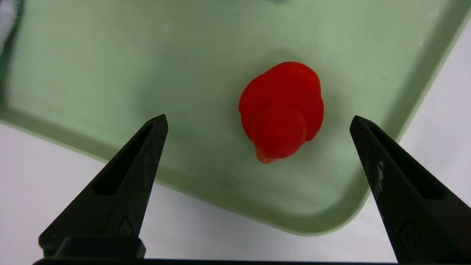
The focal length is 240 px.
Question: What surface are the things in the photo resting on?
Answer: They are on a pale green tray with a raised rim, set on a whitish surface.

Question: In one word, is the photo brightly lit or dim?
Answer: Dim

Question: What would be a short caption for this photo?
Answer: Red object between gripper fingers

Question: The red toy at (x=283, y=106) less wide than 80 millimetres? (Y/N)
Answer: Y

